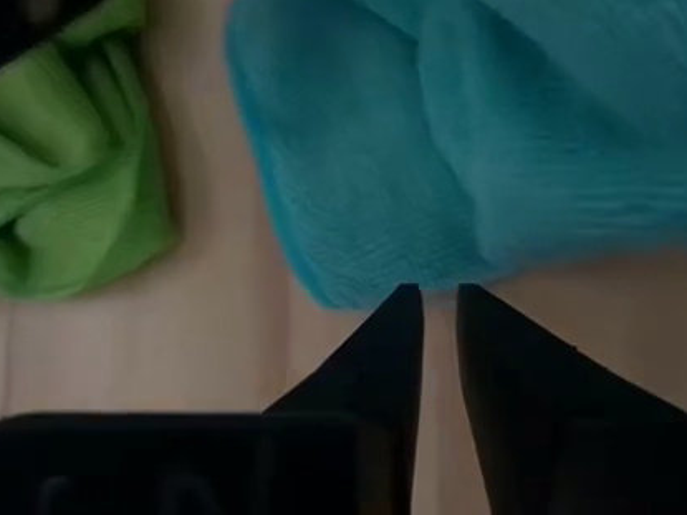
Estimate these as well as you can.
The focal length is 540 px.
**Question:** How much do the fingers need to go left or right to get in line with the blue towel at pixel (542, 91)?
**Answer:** right by 17 mm

